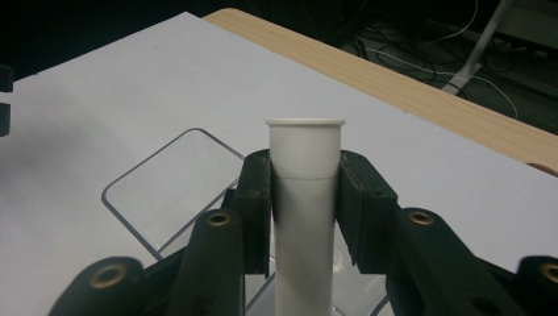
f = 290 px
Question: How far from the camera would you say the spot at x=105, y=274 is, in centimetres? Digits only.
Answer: 5.7

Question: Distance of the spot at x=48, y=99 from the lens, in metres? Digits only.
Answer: 0.346

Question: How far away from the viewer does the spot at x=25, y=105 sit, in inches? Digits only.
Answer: 13.3

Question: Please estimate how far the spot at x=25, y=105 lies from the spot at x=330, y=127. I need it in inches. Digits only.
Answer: 16.0

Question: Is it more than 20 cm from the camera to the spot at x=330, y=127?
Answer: nope

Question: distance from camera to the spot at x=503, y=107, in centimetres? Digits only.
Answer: 129.6

